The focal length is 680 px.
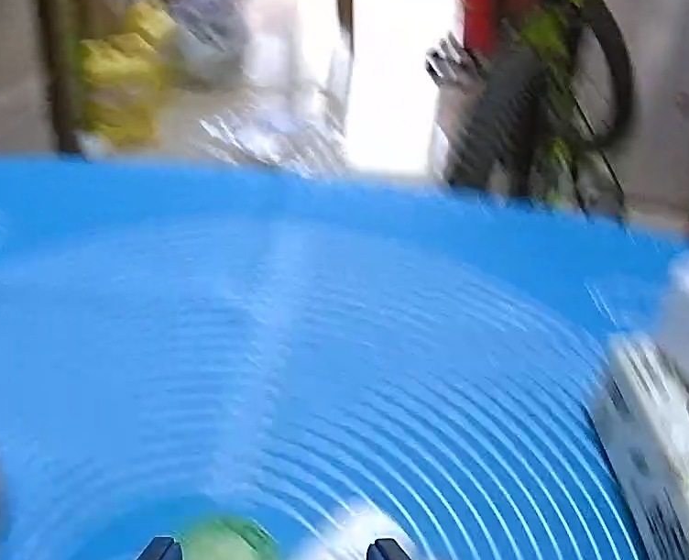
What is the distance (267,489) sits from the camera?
30.4cm

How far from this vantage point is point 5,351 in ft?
1.179

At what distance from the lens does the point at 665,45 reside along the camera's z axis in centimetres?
123.7

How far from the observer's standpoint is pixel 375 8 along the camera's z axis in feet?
7.813

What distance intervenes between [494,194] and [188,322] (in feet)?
1.024

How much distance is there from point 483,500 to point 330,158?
1221 millimetres

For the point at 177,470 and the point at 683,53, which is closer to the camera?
the point at 177,470

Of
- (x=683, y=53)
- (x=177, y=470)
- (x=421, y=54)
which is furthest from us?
(x=421, y=54)

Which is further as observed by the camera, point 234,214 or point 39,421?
point 234,214

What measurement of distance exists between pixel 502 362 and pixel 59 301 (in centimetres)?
26.6

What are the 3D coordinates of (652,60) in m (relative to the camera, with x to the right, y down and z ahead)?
(0.648, -0.484, 1.295)

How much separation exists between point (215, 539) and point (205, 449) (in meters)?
0.064

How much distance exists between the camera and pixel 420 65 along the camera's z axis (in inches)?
78.11

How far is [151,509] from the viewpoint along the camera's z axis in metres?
0.289

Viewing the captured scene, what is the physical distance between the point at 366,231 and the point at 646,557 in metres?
0.274

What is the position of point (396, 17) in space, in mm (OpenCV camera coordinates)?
(195, -941, 2322)

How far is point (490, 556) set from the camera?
28.3 cm

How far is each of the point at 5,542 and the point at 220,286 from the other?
0.655 ft

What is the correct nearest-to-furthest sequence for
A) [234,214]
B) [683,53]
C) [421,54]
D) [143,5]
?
[234,214]
[683,53]
[143,5]
[421,54]

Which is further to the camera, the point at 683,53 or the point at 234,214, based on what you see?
the point at 683,53

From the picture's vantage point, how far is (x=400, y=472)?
1.038ft

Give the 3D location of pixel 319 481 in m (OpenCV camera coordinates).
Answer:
(-0.011, 0.093, 0.309)

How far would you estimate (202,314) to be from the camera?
1.286ft
